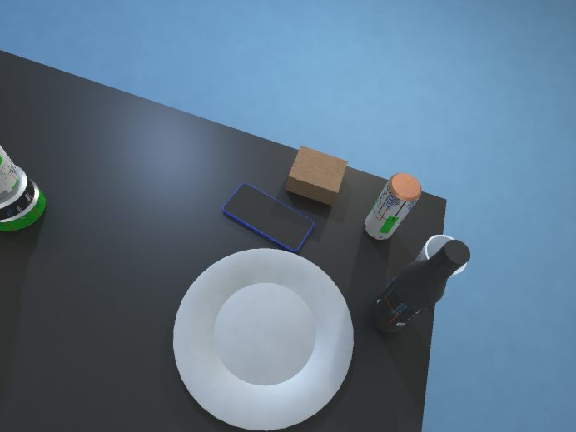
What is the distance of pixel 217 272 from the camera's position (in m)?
0.619

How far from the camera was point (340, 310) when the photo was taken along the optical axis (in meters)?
0.612

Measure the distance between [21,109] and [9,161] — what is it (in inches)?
9.32

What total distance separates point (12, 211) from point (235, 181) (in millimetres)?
336

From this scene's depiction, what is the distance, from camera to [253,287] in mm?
623

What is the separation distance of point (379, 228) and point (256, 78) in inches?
50.92

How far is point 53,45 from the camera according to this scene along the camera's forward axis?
5.575ft

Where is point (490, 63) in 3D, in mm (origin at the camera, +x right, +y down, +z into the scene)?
(1068, -802, 2062)

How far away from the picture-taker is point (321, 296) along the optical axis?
2.041 feet

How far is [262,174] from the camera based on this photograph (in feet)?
2.433

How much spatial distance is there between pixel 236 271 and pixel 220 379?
0.520ft

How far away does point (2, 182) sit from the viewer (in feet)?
1.828

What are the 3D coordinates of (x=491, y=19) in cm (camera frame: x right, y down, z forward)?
(118.9, -114.7, 228.6)

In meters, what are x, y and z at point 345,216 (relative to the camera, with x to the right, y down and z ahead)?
(0.105, 0.002, 0.717)

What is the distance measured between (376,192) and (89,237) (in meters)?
0.501

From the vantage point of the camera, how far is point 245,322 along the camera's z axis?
1.947ft

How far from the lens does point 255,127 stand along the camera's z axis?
161.4 cm

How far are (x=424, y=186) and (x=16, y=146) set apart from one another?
4.386 feet
